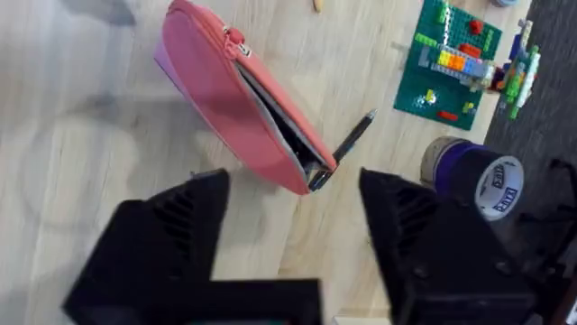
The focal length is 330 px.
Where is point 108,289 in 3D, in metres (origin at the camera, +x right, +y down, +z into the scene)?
(-0.058, 0.042, 0.105)

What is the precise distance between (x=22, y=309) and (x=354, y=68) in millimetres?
473

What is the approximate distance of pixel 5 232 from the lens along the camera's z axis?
332 mm

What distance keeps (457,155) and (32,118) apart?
0.515 m

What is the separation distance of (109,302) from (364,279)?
48.3 centimetres

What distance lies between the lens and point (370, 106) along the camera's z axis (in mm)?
460

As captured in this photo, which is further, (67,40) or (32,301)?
(32,301)

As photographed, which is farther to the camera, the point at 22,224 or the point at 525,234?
the point at 525,234

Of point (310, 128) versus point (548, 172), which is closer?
point (310, 128)

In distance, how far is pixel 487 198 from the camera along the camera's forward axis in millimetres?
496

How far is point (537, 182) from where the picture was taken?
1.988m

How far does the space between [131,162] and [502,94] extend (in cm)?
46.2

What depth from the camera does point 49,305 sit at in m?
0.362

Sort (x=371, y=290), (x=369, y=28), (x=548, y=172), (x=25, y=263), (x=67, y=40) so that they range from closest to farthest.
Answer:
(x=67, y=40) < (x=25, y=263) < (x=369, y=28) < (x=371, y=290) < (x=548, y=172)

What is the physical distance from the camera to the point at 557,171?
6.700 feet

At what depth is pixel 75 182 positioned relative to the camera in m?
0.345

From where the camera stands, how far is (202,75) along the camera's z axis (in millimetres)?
304

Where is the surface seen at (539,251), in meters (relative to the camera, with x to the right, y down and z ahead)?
(1.645, 0.623, 2.192)

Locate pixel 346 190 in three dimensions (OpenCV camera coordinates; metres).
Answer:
(0.078, 0.046, 0.475)

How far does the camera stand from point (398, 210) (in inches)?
5.82

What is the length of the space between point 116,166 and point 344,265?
1.133 feet

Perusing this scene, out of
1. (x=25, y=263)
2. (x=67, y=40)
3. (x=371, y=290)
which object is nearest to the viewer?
(x=67, y=40)

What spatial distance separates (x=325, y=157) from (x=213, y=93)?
0.135 meters
